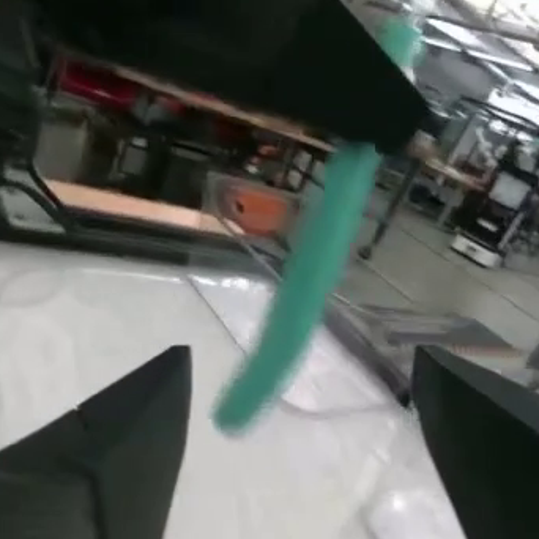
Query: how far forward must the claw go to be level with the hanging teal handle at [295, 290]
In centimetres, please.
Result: 2.1
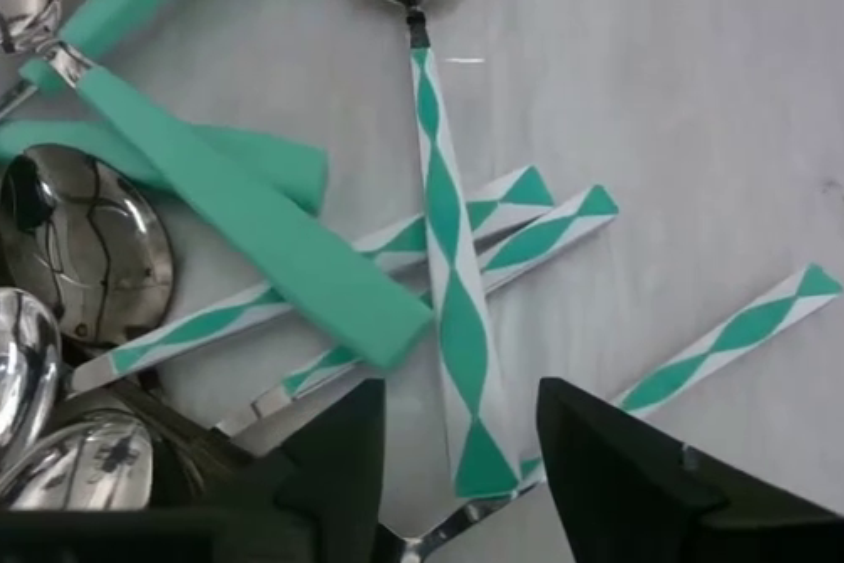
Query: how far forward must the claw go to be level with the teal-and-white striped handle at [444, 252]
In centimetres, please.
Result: 3.4
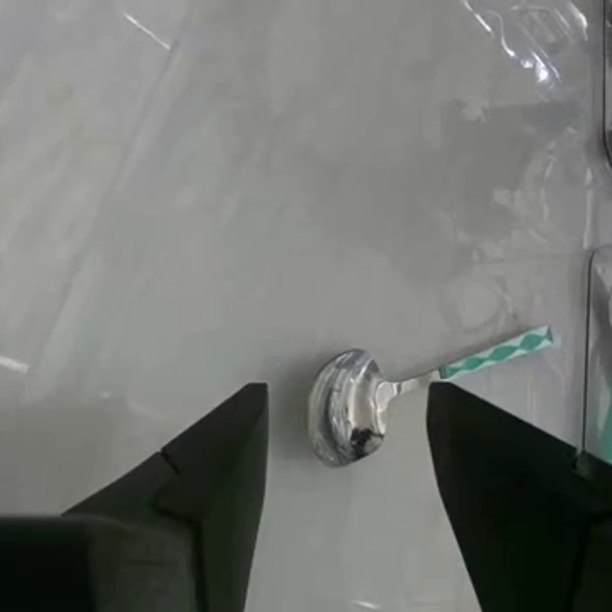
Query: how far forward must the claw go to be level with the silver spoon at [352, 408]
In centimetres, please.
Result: 6.3
